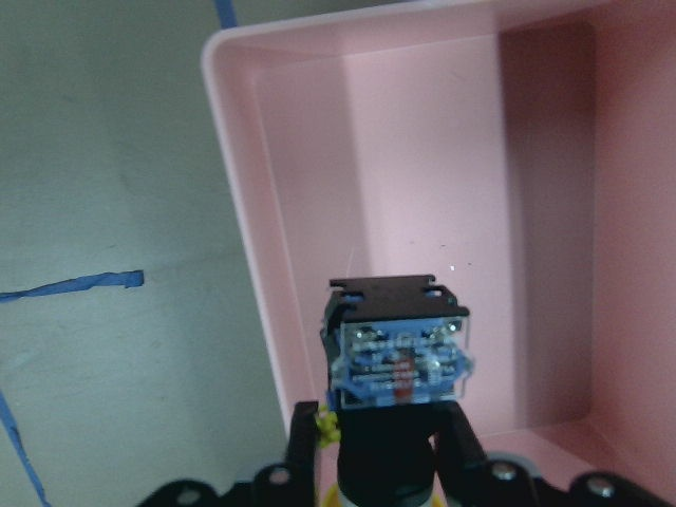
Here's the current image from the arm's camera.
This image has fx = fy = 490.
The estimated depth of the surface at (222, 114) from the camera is 8.5 inches.
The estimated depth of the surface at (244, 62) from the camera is 10.5 inches.
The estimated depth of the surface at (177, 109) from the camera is 12.0 inches.
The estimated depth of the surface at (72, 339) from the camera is 13.7 inches.
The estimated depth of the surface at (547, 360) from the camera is 14.7 inches.
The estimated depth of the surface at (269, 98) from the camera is 11.9 inches.
